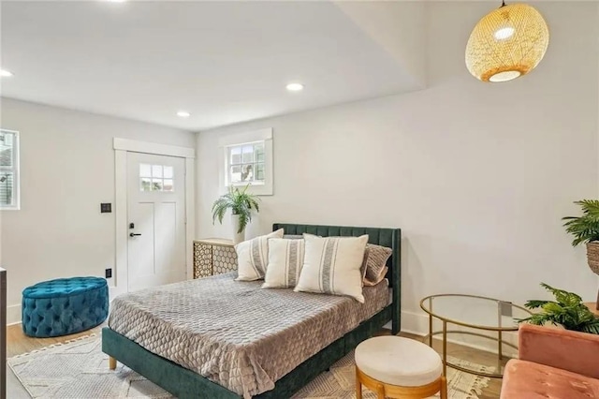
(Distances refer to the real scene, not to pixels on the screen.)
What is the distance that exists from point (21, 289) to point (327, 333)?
321 centimetres

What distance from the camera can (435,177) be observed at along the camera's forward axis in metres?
2.94

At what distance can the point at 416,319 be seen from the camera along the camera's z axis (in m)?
3.04

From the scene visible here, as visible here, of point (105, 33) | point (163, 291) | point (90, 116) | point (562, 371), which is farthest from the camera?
point (90, 116)

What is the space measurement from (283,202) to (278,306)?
1.89 m

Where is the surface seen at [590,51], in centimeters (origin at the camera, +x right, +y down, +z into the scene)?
(206, -105, 231)

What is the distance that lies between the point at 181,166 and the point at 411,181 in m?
3.28

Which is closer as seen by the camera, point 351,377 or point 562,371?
point 562,371

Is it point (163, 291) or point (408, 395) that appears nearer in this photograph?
point (408, 395)

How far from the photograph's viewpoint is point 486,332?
2703 millimetres

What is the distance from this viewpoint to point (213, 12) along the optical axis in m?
1.80

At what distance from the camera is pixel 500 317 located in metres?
2.21

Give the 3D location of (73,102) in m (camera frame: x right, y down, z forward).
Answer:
(-2.33, -1.00, 3.36)

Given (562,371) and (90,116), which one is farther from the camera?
(90,116)

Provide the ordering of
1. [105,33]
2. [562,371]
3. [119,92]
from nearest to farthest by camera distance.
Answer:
[562,371]
[105,33]
[119,92]

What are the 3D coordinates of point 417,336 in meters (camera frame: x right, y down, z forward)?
(1.08, 1.25, 2.98)

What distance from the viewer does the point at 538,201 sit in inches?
97.8

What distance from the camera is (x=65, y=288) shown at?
122 inches

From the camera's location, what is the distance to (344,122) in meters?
3.46

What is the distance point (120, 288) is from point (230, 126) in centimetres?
250

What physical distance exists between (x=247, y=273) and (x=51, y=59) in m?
2.22

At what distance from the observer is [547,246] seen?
8.05ft

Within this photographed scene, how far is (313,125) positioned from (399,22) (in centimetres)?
145
